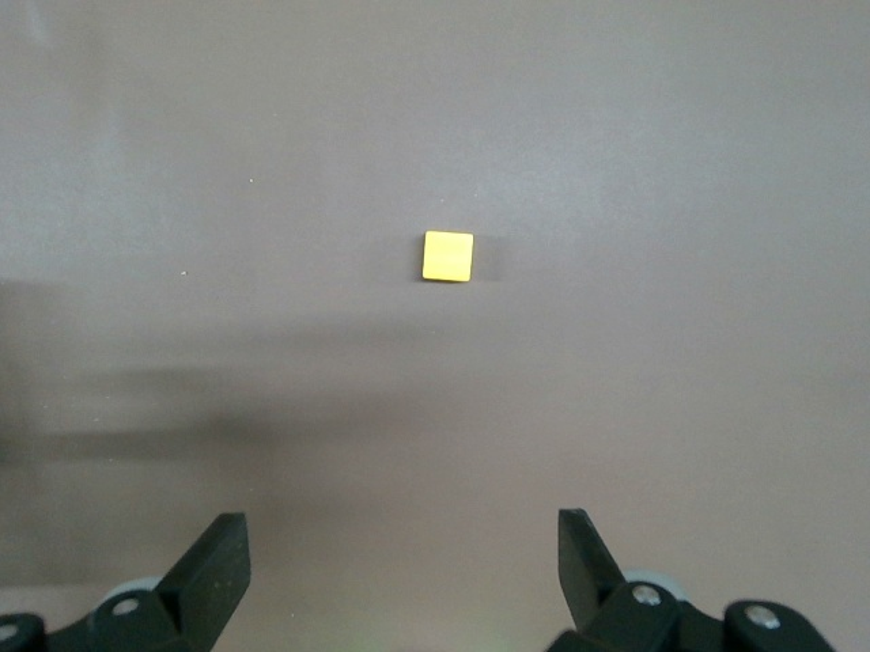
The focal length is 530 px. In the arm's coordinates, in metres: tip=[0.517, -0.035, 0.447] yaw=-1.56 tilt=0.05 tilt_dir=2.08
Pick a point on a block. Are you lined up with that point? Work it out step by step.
Block: at (447, 254)
Where the gripper would land: (442, 324)
Offset right in the picture: about 0.008 m
Offset up in the picture: about 0.080 m
Picture right, in the arm's axes = (cos(yaw), sin(yaw)) = (cos(-1.56), sin(-1.56)) = (0.011, -1.000)
Picture up, in the arm's axes = (-sin(yaw), cos(yaw)) = (1.000, 0.011)
Move = offset right * picture right + offset up * picture up = 0.008 * (0.011, -1.000) + 0.080 * (1.000, 0.011) = (0.080, -0.007) m
New position = tip + move = (0.517, -0.035) + (0.080, -0.007) = (0.597, -0.042) m
Distance to move = sqrt(0.080^2 + (-0.007)^2) = 0.080 m
Lined up (within 0.02 m)? 0.080 >= 0.02, so no
